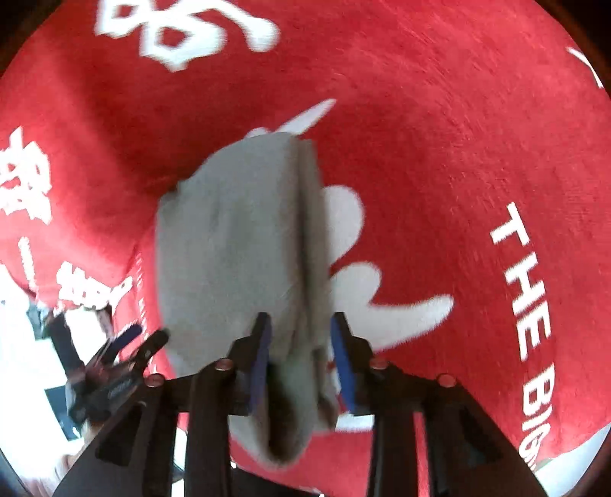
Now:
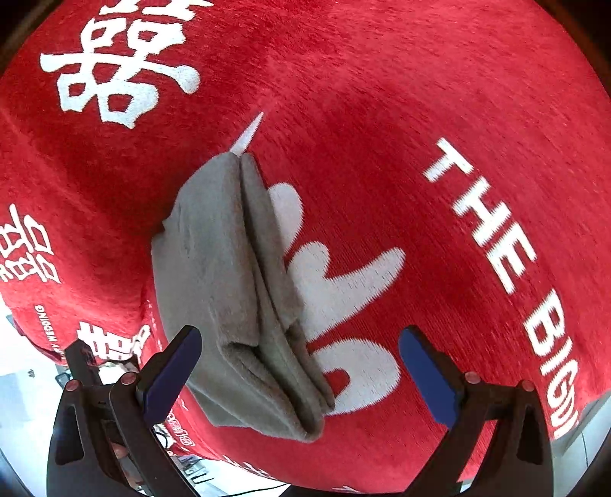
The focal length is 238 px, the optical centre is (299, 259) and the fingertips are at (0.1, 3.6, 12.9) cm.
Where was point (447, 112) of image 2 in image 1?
[522, 178]
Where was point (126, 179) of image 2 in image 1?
[152, 129]
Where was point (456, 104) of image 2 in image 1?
[531, 172]
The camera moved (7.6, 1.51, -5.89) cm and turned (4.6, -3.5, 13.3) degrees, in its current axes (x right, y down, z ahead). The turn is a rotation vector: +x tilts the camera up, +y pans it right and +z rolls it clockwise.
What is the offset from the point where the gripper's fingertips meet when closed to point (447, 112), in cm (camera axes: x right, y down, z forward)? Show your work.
Same point in image 1: (522, 178)
Lens distortion: too large to triangulate
Depth ≈ 11.7 cm
Right of the camera ≈ 10.3 cm
Down from the camera ≈ -10.2 cm
Offset = (right, down, depth) - fingertips = (10.3, -10.2, 11.7) - (0.1, 3.6, 12.9) = (10.2, -13.8, -1.2) cm
Between the fingers? no
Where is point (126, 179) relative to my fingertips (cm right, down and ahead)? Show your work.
Same point in image 1: (152, 129)
Lens distortion: too large to triangulate
Depth ≈ 22.3 cm
Right of the camera ≈ -21.2 cm
Down from the camera ≈ -9.9 cm
Offset = (right, down, depth) - fingertips = (-21.2, -9.9, 22.3) - (0.1, 3.6, 12.9) = (-21.3, -13.5, 9.4) cm
Between the fingers? no
